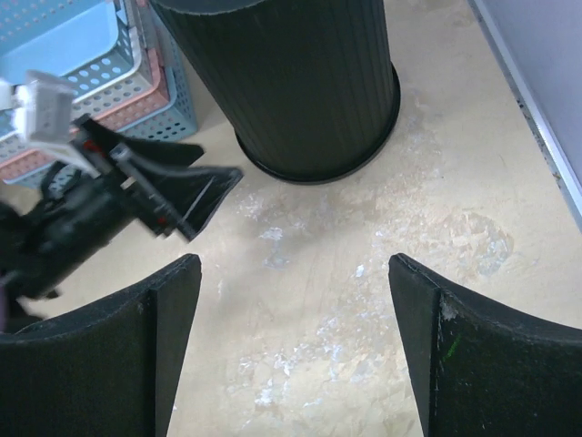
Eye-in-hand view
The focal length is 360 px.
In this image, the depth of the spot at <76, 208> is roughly 285 millimeters.
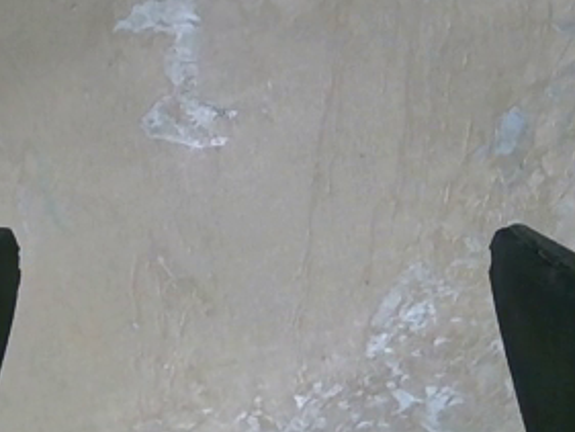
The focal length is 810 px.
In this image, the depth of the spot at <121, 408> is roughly 330 millimeters.
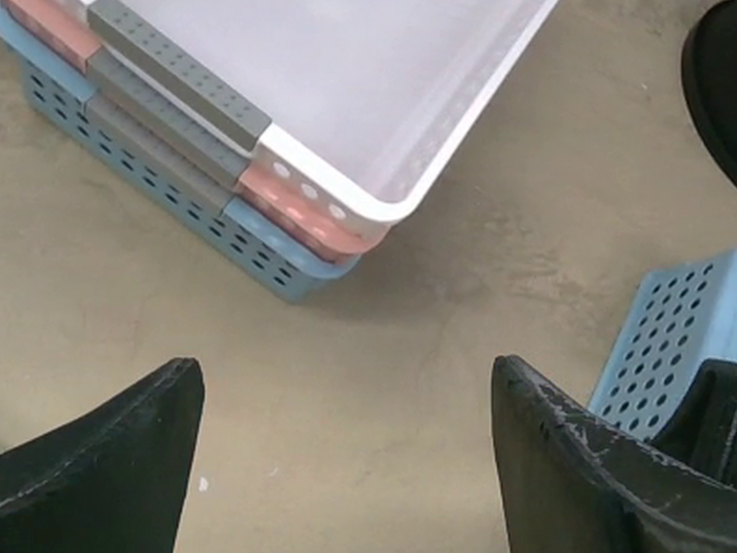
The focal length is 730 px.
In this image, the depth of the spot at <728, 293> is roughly 436 millimeters.
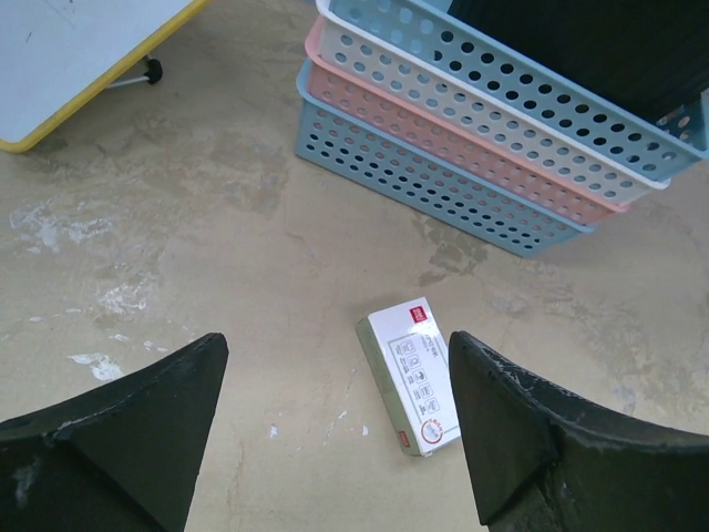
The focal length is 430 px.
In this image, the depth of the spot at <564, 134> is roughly 304 millimeters.
